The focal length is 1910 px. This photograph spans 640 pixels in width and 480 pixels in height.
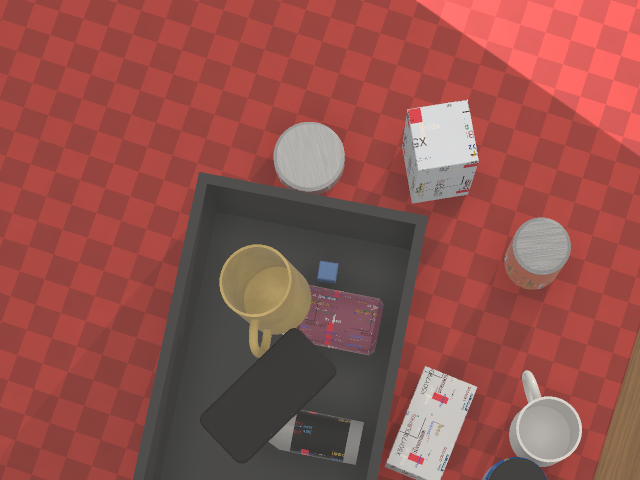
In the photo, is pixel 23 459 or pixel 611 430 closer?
pixel 23 459

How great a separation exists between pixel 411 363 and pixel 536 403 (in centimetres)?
16.0

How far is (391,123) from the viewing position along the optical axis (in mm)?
2317

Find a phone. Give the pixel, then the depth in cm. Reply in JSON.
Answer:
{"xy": [268, 395], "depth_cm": 213.6}

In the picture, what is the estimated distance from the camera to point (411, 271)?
211.3 centimetres

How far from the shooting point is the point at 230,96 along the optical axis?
2325 millimetres

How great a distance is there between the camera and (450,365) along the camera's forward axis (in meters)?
2.265

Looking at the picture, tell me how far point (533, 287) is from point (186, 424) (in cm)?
44.0

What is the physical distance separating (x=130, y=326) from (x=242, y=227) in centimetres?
17.8

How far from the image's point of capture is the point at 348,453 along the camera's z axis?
86.64 inches

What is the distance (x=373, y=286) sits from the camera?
89.75 inches

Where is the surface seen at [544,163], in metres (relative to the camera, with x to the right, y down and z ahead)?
(0.270, -0.092, 2.306)

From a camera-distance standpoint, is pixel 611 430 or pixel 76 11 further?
pixel 611 430

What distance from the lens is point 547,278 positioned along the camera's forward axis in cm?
219.9

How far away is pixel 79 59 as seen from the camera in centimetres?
233.6

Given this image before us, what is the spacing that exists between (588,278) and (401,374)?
0.251 meters

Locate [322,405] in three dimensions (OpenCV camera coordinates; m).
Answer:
(0.003, 0.195, 2.256)

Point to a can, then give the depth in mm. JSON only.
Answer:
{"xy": [309, 158], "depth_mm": 2275}

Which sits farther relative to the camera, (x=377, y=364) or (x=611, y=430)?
(x=611, y=430)
